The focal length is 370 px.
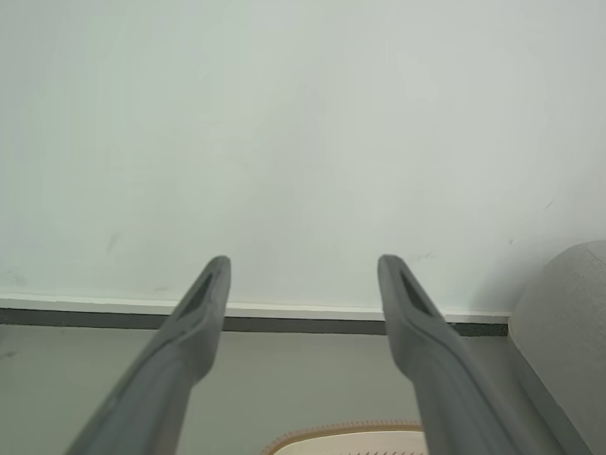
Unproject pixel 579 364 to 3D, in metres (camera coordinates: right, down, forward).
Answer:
(0.409, 0.204, 0.547)

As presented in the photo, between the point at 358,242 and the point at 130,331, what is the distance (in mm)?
464

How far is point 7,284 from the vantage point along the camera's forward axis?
0.616 meters

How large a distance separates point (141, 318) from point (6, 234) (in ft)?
0.871

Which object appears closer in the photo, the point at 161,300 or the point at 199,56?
the point at 199,56

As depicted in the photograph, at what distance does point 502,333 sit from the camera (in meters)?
0.829

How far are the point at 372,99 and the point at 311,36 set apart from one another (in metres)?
0.125

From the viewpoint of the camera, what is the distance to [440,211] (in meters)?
0.677

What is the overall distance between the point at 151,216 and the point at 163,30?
274mm

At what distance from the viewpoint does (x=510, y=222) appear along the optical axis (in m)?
0.714

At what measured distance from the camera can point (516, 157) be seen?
640 millimetres

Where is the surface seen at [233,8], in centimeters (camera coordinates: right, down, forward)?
(-8.7, -27.5, 46.5)

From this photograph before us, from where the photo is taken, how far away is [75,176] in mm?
543

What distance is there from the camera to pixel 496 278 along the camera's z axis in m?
0.788

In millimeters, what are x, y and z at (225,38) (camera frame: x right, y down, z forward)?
(-101, -245, 481)

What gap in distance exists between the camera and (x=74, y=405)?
560mm

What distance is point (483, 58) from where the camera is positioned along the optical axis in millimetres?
543

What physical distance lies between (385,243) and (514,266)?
0.987 ft

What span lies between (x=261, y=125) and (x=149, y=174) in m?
0.184
